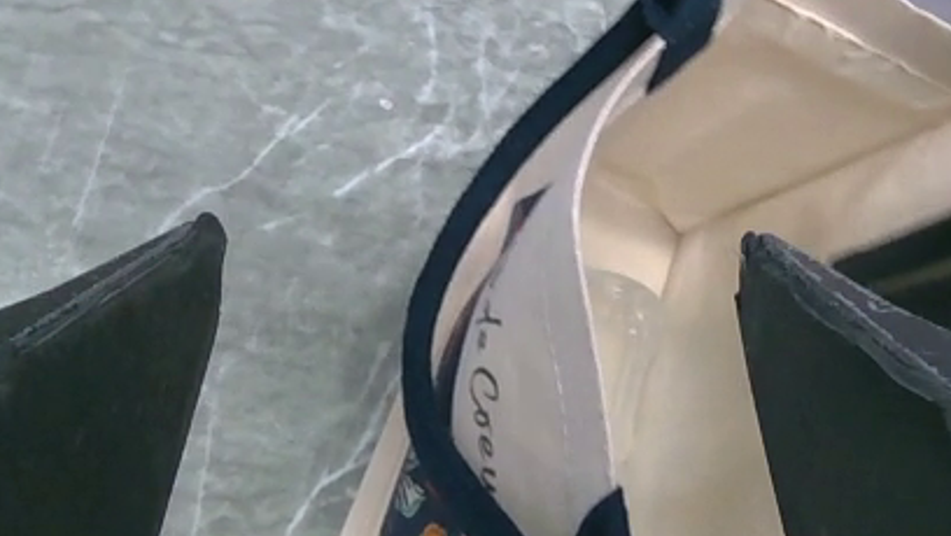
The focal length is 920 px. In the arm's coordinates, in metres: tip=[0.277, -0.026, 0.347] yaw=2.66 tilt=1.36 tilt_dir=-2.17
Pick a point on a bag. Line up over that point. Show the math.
Bag: pixel (546, 530)
Going straight down, the gripper lands at: (161, 452)
Gap right in the image ~ 0.075 m
Gap up in the image ~ -0.036 m
Image right, in the arm's axes = (cos(yaw), sin(yaw)) = (cos(2.66), sin(2.66)) = (-0.886, 0.463)
Image up, in the arm's axes = (-sin(yaw), cos(yaw)) = (-0.463, -0.886)
Move = gap right * image right + gap up * image up = 0.075 * (-0.886, 0.463) + (-0.036) * (-0.463, -0.886) = (-0.050, 0.067) m
Goal = tip + move = (0.277, -0.026) + (-0.050, 0.067) = (0.227, 0.041) m
Length of the move = sqrt((-0.050)**2 + 0.067**2) = 0.084 m
Already lined up (within 0.02 m)? 0.084 >= 0.02, so no
